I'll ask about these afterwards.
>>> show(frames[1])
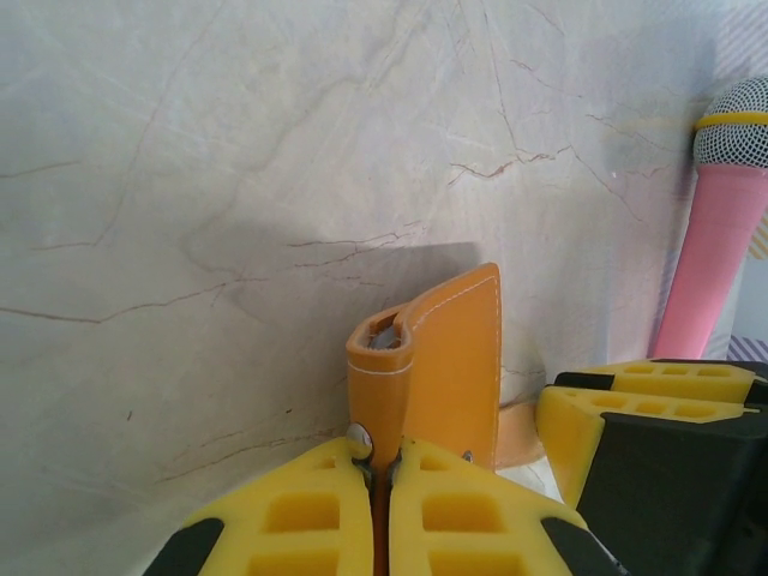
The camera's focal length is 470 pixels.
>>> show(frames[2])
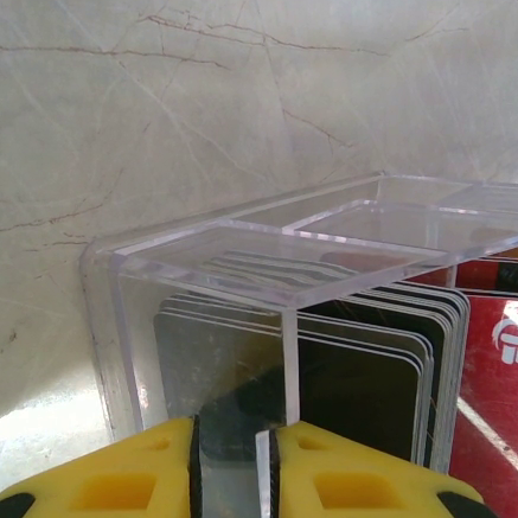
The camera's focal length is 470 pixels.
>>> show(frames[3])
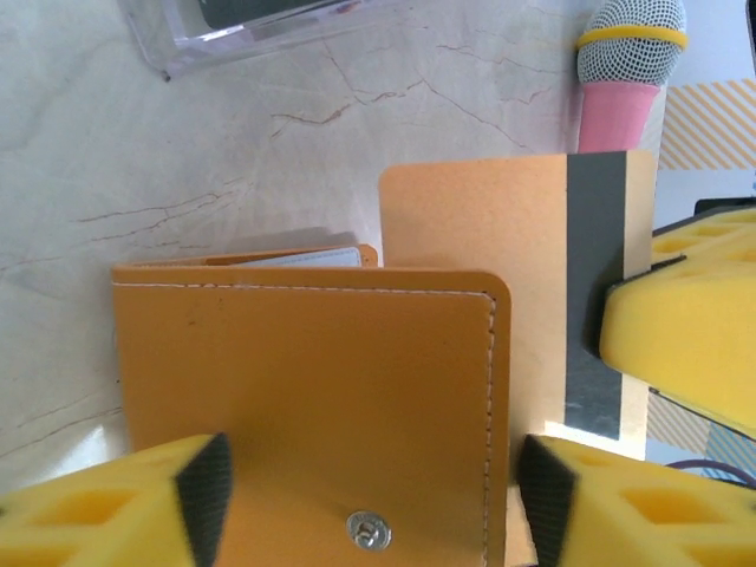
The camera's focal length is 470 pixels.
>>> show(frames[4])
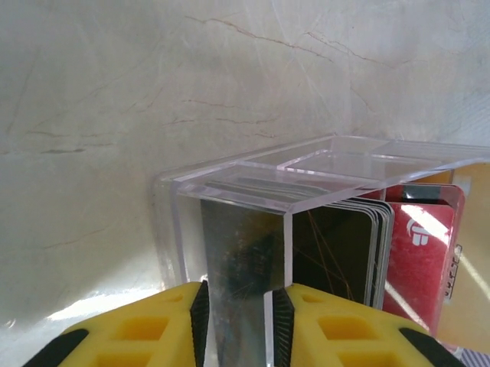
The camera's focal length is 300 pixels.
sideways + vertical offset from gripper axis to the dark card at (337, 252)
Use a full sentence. To center the dark card at (337, 252) on the tool axis, the gripper moves 0.030 m to the right and 0.011 m up.
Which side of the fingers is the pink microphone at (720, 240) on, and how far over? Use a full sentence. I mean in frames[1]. Seen from the wrist camera, the pink microphone at (720, 240) is offset from the fingertips by 0.184 m to the right.
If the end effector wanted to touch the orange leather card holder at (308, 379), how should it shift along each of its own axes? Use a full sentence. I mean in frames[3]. Seen from the gripper's frame, the fingertips reach the orange leather card holder at (308, 379) by moving 0.012 m to the left, 0.022 m up and 0.002 m back.
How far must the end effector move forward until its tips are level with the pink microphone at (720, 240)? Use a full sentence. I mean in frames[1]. Moving straight along its axis, the tool tip reaches the level of the pink microphone at (720, 240) after 0.168 m.
